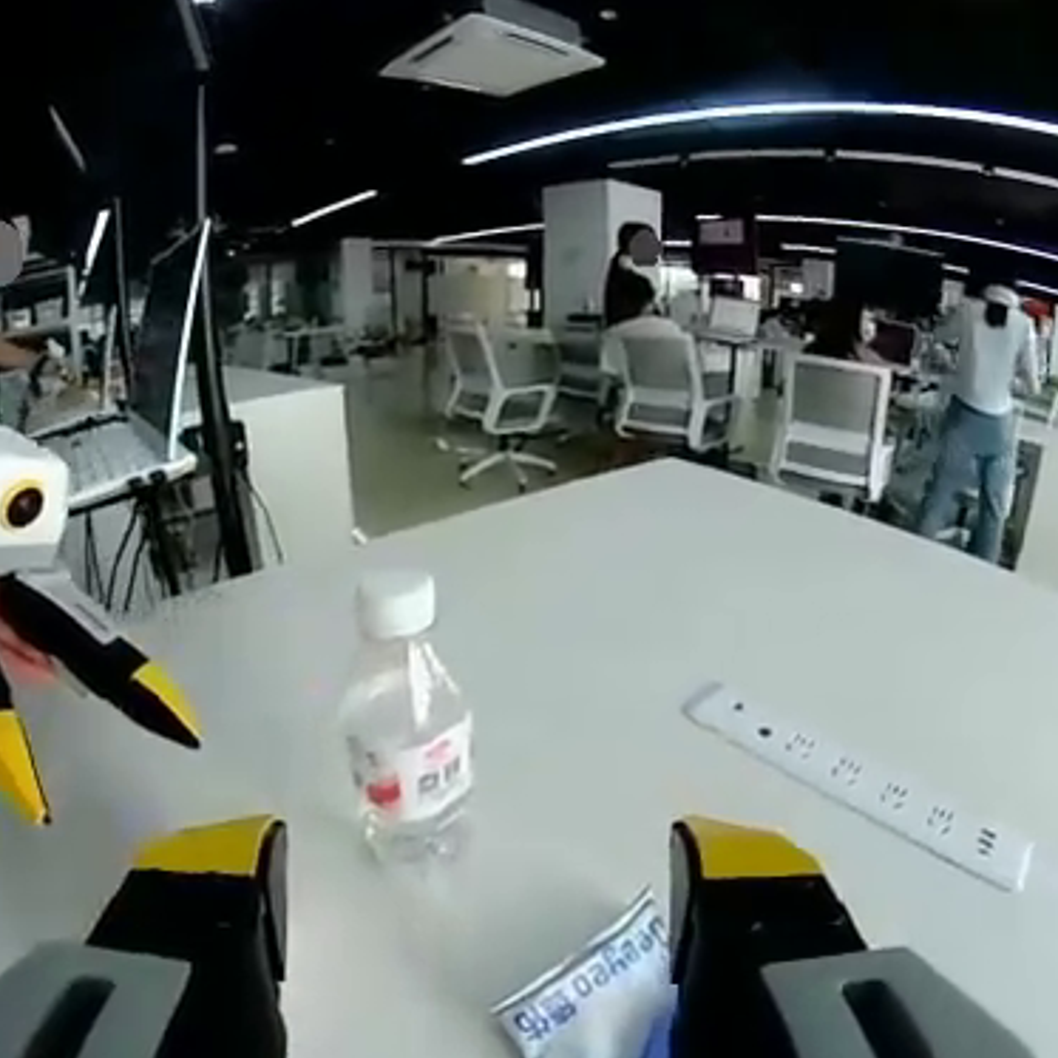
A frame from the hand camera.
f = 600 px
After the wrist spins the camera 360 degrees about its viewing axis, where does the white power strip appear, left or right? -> right
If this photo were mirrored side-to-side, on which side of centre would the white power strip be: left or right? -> left
